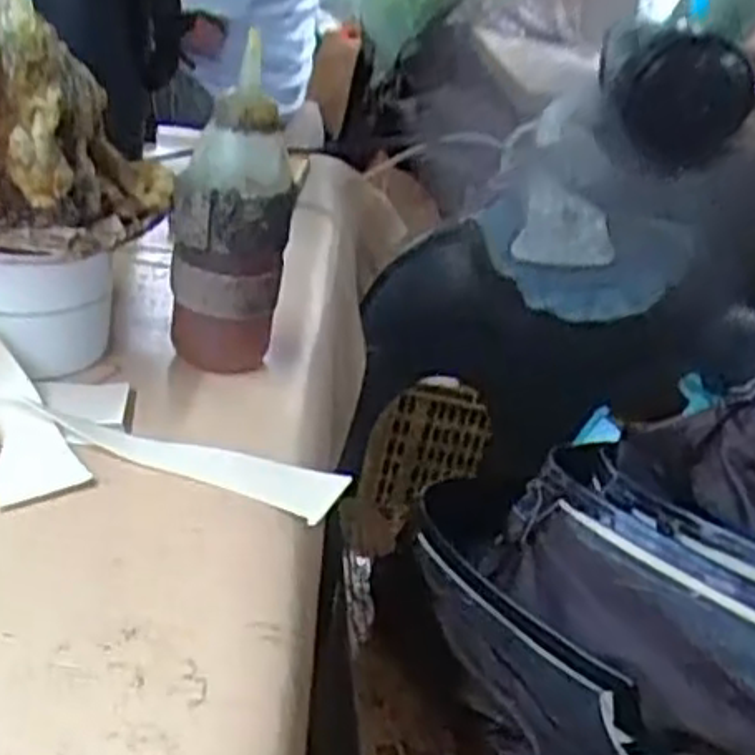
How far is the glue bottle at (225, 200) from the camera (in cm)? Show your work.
Edge pixels: (256, 31), (195, 367)
Actual size ≈ 15.6 cm
Apparent size = √((256 − 195)² + (367 − 31)²) = 341 px
Focal length ≈ 990 px
Distance from the camera = focal length × actual size / apparent size = 990 × 15.6 / 341 = 45.3 cm
